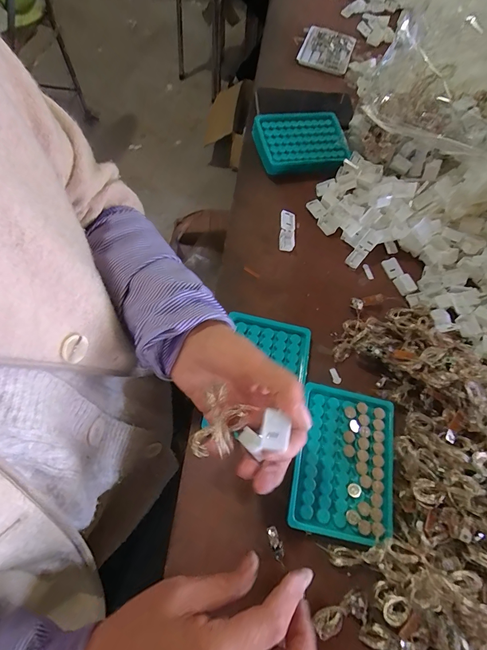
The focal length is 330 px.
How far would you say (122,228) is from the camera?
0.341 metres

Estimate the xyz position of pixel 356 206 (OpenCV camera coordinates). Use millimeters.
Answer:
(158, -166, 468)

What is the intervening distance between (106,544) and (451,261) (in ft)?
1.796

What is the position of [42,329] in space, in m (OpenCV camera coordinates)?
(-0.140, 0.003, 0.233)

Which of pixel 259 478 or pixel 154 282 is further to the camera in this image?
pixel 154 282

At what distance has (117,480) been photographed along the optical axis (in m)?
0.331

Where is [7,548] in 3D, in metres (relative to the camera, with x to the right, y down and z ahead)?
(-0.156, 0.148, 0.221)

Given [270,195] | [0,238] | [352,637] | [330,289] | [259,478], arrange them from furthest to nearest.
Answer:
1. [270,195]
2. [330,289]
3. [352,637]
4. [259,478]
5. [0,238]

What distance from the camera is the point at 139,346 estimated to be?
0.902ft

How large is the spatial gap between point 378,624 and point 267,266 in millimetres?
367

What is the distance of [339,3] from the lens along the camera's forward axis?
0.794m

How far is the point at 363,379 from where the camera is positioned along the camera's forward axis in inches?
14.87

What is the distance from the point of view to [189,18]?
216.7 centimetres

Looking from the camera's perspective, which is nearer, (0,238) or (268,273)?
(0,238)

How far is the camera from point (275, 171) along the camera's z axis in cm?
49.3

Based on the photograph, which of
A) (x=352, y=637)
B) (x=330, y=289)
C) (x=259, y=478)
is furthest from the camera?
(x=330, y=289)

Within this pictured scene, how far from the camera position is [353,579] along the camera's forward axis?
29.4 centimetres

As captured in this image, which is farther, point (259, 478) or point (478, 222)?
point (478, 222)

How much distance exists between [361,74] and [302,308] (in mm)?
519

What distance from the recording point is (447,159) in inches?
17.47

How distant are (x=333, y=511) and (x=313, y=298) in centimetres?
23.5

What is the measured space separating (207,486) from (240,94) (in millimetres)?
1846

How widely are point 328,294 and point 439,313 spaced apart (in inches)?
5.31
